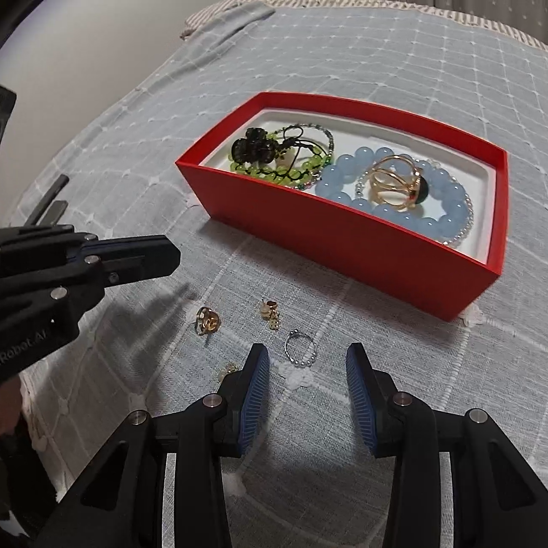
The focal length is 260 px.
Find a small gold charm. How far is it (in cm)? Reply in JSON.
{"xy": [267, 314], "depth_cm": 13.7}
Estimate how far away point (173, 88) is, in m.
0.40
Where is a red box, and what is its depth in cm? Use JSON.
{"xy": [358, 248], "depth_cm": 11.2}
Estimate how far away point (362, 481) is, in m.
0.09
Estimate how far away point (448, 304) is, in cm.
10.9
